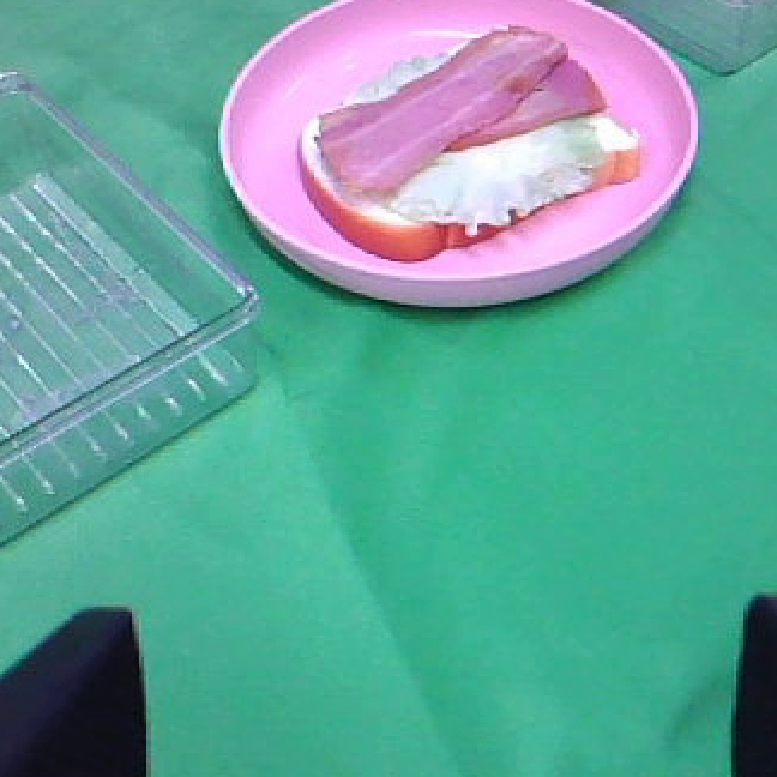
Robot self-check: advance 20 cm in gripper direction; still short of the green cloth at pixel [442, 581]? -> Yep.
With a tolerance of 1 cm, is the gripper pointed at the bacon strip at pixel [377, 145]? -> Nope.
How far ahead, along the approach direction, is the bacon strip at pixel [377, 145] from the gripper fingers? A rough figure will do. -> About 41 cm.
